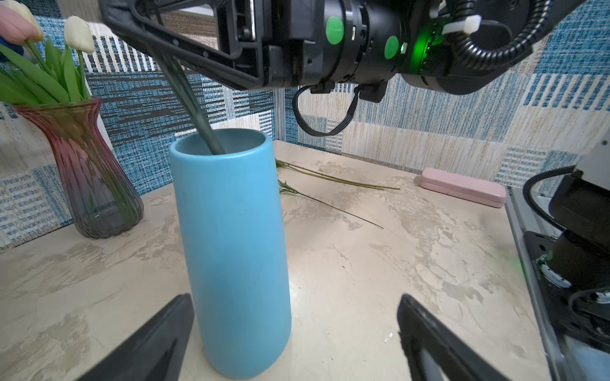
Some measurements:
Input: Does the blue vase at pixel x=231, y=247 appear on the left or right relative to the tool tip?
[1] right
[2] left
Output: [2]
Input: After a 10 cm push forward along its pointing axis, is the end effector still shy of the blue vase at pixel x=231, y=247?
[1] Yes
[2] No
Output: [2]
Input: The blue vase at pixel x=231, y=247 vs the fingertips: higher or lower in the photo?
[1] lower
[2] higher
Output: [2]
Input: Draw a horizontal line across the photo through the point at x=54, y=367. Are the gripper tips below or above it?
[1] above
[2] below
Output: [1]
